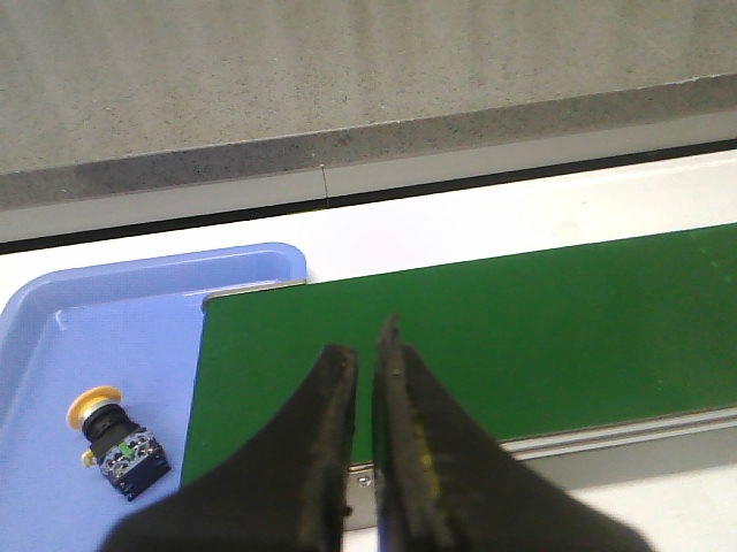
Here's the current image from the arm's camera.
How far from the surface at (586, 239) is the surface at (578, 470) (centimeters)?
25.0 centimeters
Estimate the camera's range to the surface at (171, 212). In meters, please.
0.596 meters
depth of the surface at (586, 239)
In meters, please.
0.536 meters
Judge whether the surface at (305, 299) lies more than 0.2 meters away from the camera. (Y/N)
Y
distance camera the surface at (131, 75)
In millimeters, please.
686 millimeters
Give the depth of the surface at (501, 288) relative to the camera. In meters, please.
0.407 meters
